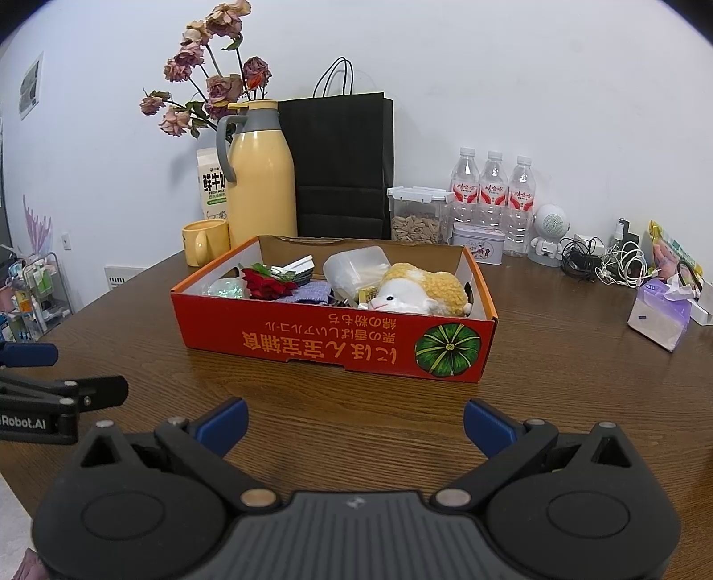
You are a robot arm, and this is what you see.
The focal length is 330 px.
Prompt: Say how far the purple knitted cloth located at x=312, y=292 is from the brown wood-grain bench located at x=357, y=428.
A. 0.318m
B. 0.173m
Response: B.

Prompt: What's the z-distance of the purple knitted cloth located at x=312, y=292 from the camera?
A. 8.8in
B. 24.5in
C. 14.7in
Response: C.

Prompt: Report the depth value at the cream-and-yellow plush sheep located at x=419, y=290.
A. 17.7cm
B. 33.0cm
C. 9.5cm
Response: B.

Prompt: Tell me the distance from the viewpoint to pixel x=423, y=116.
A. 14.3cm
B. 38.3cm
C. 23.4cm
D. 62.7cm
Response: D.

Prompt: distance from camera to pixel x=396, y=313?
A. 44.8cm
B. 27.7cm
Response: B.

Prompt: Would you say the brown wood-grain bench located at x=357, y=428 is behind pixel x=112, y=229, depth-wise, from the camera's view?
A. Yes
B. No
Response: B.

